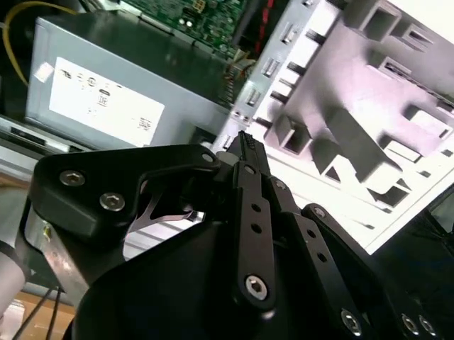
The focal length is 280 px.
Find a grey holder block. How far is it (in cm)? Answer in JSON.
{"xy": [377, 171], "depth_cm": 24.1}
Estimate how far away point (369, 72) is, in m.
0.33
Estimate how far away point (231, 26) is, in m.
0.30
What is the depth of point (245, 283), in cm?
6.5
